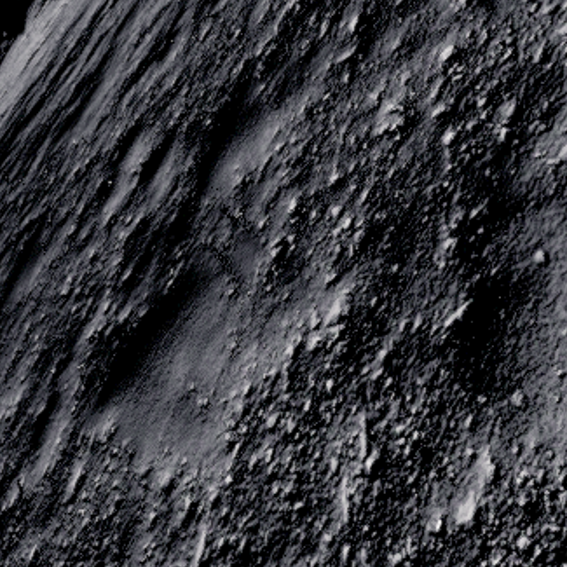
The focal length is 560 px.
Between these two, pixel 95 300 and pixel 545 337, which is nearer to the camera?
pixel 545 337

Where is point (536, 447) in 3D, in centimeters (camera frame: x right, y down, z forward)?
(80, 51, 172)

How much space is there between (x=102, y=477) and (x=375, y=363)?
90.7 inches

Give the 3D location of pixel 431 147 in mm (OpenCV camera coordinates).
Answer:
(707, -648, 2528)

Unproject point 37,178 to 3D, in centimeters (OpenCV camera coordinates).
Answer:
(-351, -158, 879)

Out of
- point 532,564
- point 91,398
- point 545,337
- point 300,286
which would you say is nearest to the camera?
point 532,564

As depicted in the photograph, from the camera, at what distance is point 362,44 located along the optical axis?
131 inches

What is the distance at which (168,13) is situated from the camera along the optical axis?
23.6 ft

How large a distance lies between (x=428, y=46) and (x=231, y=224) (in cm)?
173

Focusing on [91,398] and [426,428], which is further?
[91,398]

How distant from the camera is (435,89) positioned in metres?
2.64

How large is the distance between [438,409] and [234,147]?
109 inches

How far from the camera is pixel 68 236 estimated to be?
6.51 metres

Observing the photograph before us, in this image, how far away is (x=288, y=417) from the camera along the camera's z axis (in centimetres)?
270

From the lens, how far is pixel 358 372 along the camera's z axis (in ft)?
7.99

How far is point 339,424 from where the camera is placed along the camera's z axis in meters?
2.43

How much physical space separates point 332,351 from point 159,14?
21.5ft

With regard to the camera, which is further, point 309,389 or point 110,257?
point 110,257

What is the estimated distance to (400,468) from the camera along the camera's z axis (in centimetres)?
211

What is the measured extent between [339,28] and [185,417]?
264cm

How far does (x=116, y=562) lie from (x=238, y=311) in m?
1.48

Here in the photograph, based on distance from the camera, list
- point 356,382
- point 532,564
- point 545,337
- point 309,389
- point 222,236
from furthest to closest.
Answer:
point 222,236 → point 309,389 → point 356,382 → point 545,337 → point 532,564

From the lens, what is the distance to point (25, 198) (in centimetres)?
884
